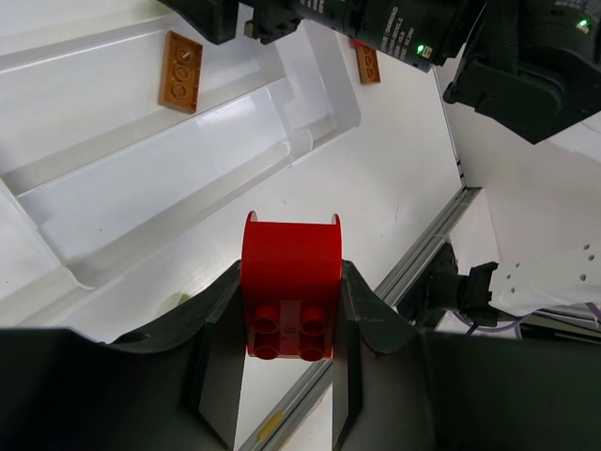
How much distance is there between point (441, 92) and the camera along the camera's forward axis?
0.69 meters

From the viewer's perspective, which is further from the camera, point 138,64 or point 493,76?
point 138,64

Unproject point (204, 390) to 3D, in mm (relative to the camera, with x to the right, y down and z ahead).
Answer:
(-21, 35, 79)

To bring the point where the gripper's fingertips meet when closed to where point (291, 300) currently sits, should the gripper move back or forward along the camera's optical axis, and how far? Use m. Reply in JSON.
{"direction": "back", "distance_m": 0.029}

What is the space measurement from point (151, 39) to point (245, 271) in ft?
0.95

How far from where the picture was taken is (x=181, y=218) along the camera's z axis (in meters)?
0.34

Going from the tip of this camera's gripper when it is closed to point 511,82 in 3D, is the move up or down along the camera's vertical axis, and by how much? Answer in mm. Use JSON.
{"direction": "up", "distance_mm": 93}

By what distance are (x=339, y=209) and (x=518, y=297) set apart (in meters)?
0.26

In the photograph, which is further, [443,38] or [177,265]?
[177,265]

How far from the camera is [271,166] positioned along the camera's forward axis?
41.0 centimetres

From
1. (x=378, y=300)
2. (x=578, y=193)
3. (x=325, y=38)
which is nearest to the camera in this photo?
(x=378, y=300)

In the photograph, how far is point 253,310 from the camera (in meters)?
0.12

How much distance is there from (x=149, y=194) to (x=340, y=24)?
8.11 inches

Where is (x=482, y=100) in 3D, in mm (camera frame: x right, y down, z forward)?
(102, -72, 206)

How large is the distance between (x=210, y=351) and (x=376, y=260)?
1.593 ft

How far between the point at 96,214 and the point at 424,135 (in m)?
0.54

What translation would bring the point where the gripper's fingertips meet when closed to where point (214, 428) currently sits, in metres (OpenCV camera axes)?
(-0.015, 0.032, -0.060)

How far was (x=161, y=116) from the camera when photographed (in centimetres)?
32.6

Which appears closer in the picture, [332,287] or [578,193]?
[332,287]

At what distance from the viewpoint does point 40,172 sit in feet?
0.87

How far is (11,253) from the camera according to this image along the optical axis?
25.7 cm

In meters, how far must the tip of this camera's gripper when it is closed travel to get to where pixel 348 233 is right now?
0.36

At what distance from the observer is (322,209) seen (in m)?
0.47

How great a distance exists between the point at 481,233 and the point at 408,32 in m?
0.67

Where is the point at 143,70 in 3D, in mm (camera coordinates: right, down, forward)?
(-135, -135, 314)

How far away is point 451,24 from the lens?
0.20 metres

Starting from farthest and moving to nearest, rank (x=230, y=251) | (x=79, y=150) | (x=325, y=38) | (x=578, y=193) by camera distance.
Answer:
(x=578, y=193) > (x=325, y=38) > (x=230, y=251) > (x=79, y=150)
